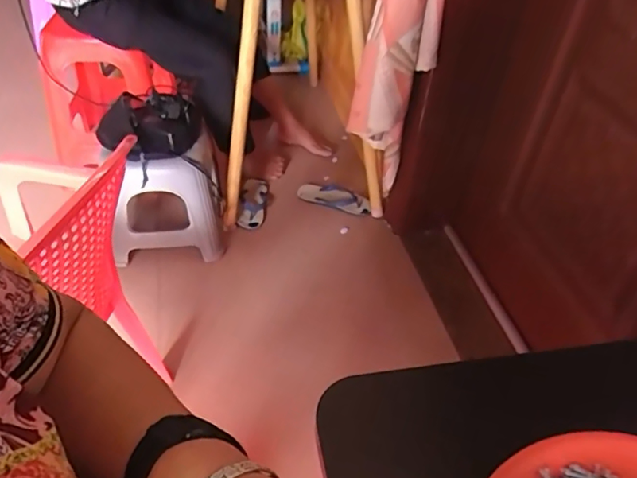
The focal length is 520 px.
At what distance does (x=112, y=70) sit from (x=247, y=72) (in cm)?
69.3

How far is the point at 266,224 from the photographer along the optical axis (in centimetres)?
166.1

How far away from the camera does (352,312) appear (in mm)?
1487

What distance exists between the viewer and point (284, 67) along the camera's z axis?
235.6 cm

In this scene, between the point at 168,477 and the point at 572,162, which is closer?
the point at 168,477

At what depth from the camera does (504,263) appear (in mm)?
1464

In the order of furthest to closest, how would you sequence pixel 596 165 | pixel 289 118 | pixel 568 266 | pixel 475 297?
pixel 289 118 > pixel 475 297 > pixel 568 266 > pixel 596 165

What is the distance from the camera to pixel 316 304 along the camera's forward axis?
1516 mm

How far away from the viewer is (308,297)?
152.5 centimetres

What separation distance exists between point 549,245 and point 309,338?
68.0 centimetres

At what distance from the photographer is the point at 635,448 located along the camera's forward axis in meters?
0.284

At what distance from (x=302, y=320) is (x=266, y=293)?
137 mm

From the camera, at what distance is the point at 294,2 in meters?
2.332

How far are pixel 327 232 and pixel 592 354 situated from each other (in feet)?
4.213

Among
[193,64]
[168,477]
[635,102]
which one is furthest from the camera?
[193,64]

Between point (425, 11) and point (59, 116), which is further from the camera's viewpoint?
point (59, 116)

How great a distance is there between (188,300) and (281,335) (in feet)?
0.969

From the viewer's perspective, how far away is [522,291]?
142.1 centimetres

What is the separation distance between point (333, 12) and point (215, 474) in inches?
91.22

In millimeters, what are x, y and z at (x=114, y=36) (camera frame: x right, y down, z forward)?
(-521, -515, 1331)

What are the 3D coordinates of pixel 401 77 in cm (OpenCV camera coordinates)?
(19.1, -37.3, 121.7)

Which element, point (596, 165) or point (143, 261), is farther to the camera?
point (143, 261)

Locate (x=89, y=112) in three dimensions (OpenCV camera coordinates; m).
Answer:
(-0.740, -0.407, 1.680)
